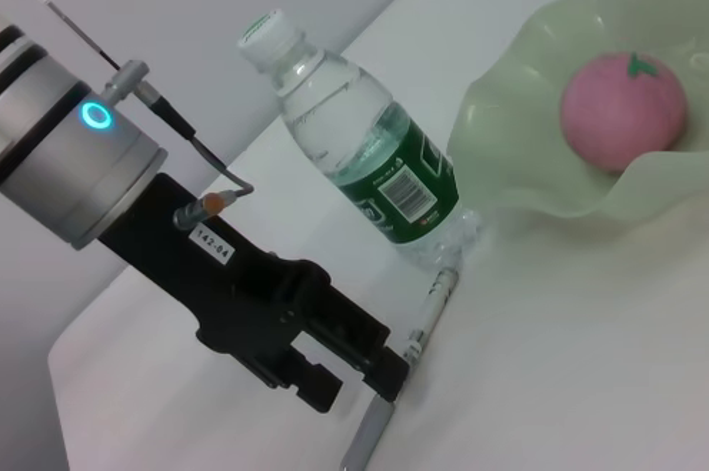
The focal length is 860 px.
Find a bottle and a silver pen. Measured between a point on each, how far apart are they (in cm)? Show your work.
Bottle: at (346, 122), depth ≈ 46.8 cm
Silver pen: at (380, 410), depth ≈ 44.5 cm
Gap in the image plane ≈ 15.0 cm
Depth gap = 46.8 − 44.5 = 2.3 cm
Total distance = √(gap in the image plane² + depth gap²) = √(15.0² + 2.3²) = 15.2 cm
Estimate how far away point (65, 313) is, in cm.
83.6
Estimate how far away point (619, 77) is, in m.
0.443
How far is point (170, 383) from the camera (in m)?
0.623
